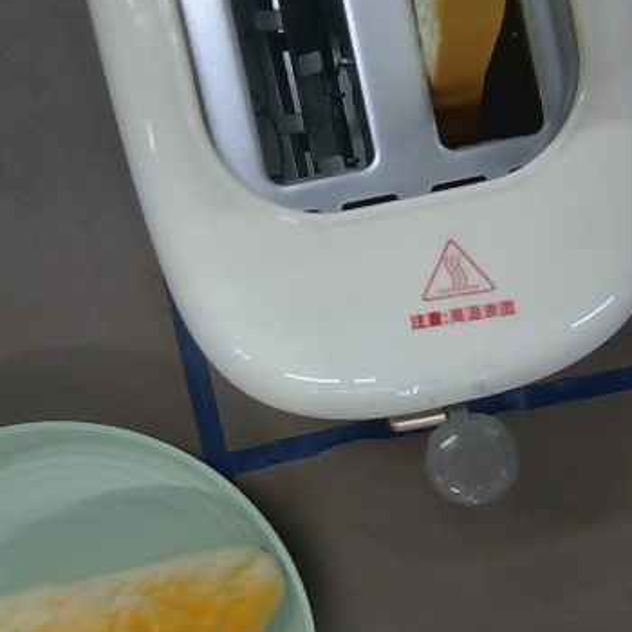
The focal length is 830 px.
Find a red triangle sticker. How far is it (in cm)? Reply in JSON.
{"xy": [455, 277], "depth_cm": 19.9}
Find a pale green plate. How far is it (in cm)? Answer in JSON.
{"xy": [18, 506], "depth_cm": 34.4}
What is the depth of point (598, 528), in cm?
36.6
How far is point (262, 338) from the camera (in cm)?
20.0
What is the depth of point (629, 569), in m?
0.368
